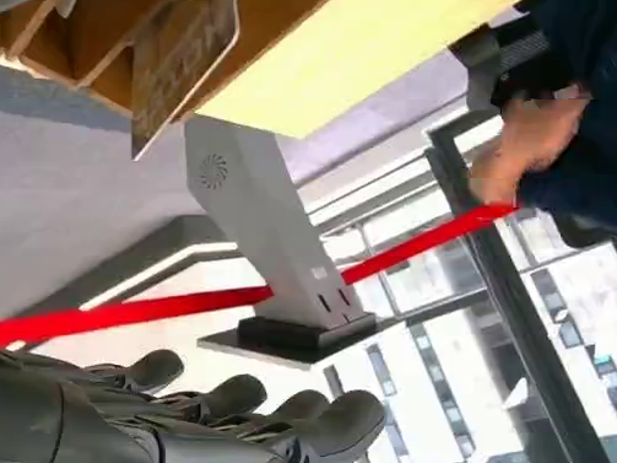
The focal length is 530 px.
From the viewpoint of this photo, pixel 49,113 is 1.89 m away.
From pixel 231,272 to pixel 499,424 it is 1.91 m.
The segment joining pixel 551,283 and pixel 49,113 has a length of 2.89 m.
The range from the camera to pixel 499,424 is 3.46 m.
